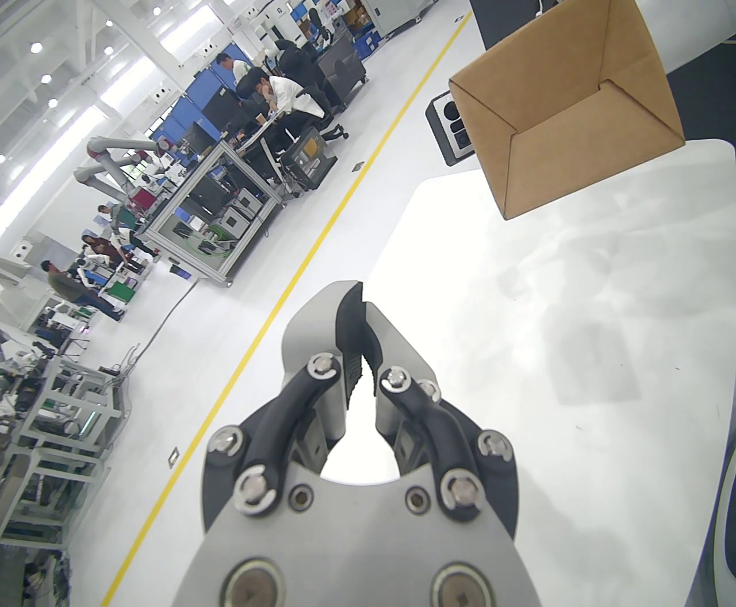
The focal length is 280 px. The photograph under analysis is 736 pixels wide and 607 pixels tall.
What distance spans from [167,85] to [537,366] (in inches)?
311.56

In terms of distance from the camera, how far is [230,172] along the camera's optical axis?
3222 millimetres

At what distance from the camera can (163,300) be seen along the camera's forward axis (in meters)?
4.30

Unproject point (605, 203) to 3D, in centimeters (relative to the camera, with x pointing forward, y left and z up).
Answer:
(42.8, -40.8, 16.8)

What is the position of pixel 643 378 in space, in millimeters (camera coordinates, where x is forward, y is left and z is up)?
(300, -336, -85)

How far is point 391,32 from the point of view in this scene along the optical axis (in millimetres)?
4860

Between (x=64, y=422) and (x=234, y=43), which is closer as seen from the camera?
(x=64, y=422)

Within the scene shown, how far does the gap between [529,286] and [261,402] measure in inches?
65.34

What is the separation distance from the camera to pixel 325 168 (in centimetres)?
301.4

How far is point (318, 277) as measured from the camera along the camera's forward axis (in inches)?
79.97

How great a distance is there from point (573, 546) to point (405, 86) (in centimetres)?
399.8

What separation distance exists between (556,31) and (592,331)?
0.37 metres

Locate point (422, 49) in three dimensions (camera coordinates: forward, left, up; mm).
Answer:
(3480, -865, 3424)

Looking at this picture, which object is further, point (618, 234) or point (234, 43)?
point (234, 43)

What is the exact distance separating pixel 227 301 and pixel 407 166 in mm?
2126

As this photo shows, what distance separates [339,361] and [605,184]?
0.60 m

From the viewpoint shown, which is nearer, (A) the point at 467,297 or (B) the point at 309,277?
(A) the point at 467,297

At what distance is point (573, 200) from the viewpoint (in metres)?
0.47

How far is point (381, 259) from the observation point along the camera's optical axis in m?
0.69

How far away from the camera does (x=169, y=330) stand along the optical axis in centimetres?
341.5

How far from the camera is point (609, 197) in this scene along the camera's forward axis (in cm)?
42.8

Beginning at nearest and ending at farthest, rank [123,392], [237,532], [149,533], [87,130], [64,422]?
[237,532] < [149,533] < [64,422] < [123,392] < [87,130]

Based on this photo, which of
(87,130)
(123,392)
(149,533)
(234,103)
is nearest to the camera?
(149,533)
